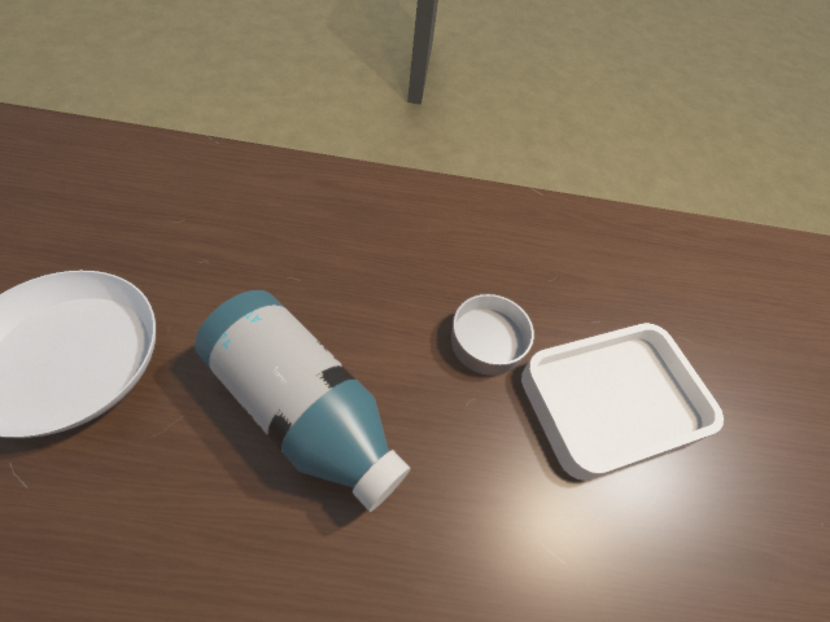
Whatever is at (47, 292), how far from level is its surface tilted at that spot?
62°
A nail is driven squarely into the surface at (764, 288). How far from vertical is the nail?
0°
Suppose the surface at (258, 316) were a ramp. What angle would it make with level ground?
15°
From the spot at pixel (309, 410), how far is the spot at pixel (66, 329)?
18.5 cm
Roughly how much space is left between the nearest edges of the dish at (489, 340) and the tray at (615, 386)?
0.4 cm
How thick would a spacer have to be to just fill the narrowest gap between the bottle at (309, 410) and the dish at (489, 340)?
7.1 cm
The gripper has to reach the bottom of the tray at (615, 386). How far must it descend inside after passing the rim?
1.4 cm
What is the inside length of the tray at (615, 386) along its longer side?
10.2 cm
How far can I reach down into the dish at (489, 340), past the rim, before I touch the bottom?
1.5 cm
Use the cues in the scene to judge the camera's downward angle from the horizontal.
57°
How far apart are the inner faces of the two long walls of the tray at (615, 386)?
7.3 cm
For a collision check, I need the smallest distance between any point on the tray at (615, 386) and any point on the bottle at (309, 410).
9.6 cm
